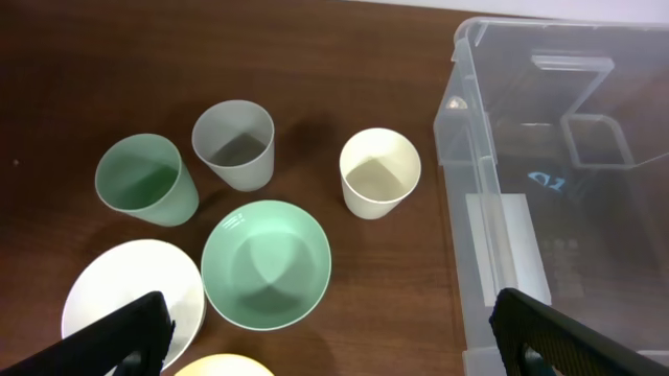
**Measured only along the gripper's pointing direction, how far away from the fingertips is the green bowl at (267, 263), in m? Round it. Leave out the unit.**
0.22

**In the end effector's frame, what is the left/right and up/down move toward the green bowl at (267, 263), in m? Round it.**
0.07 left, 0.16 down

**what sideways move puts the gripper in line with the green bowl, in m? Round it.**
0.07 left

